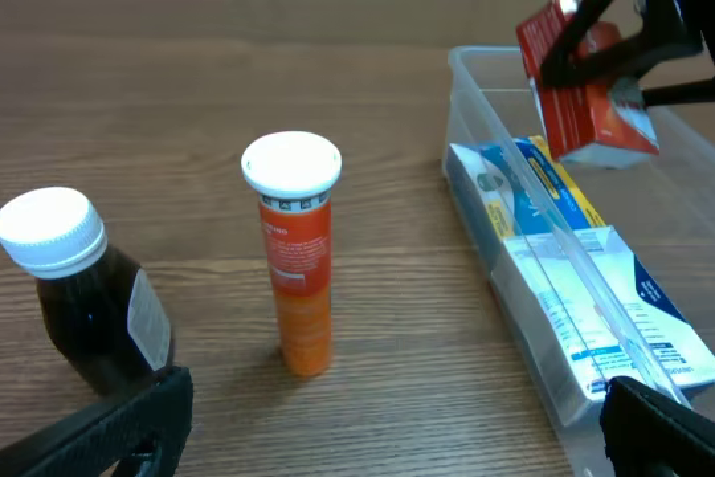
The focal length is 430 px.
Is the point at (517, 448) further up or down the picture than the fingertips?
down
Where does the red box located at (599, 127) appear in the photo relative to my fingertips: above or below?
above
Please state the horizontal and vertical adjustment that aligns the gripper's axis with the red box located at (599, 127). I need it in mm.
right: 108, up: 26
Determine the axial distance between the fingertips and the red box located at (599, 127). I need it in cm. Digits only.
15.8
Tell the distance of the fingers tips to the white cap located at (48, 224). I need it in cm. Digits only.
13.8
